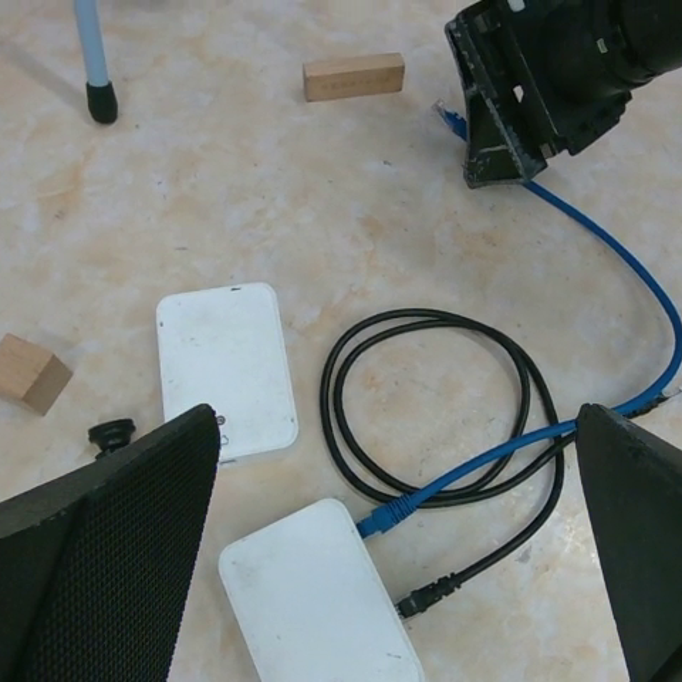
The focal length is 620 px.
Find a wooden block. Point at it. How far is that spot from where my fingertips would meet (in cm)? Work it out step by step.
Where the fingertips would meet: pixel (397, 421), depth ≈ 14.9 cm
Wooden block: pixel (22, 372), depth ≈ 32.2 cm
Forward = object depth - fingertip depth = 32.2 - 14.9 = 17.3 cm
Right of the fingertips ≈ -19.8 cm
Down from the fingertips ≈ -0.3 cm
Distance = sqrt(forward^2 + right^2 + down^2) = sqrt(17.3^2 + (-19.8)^2 + (-0.3)^2) = 26.3 cm
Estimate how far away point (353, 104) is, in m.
0.466
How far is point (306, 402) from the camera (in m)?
0.363
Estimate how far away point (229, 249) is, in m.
0.401
